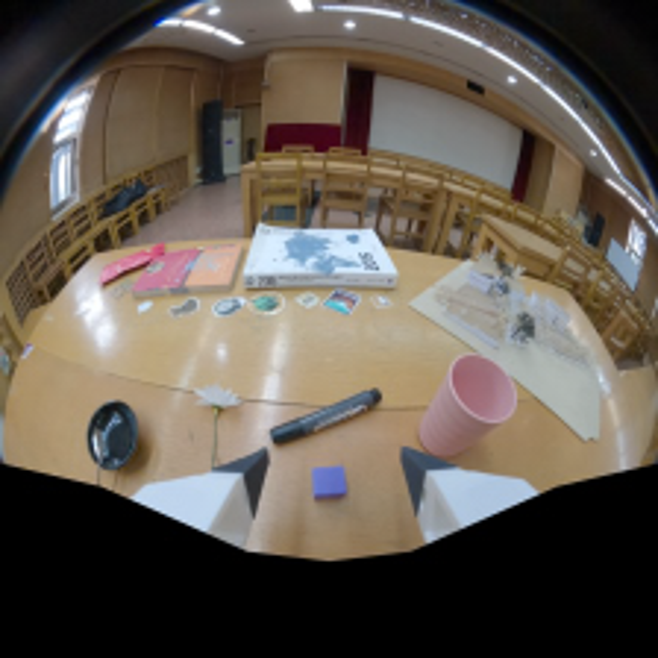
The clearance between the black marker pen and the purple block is 0.04 m.
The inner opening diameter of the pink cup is 0.08 m.
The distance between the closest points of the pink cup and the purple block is 0.10 m.
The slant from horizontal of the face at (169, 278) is 1 deg.
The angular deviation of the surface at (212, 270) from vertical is 90 deg.
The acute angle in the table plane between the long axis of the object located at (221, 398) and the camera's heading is 88 deg.
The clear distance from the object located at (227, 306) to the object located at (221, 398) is 0.15 m.
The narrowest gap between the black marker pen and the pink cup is 0.05 m.
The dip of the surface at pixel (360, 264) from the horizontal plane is 2 deg.
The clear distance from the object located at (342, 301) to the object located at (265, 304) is 0.07 m.
